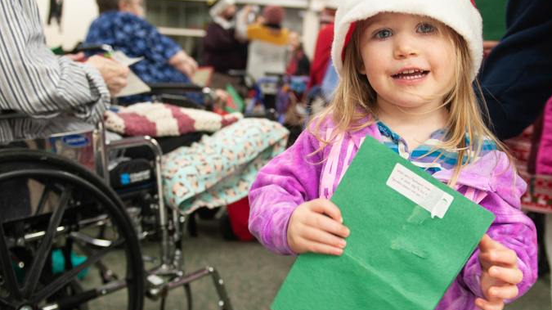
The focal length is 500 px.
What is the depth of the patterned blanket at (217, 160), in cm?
137.4
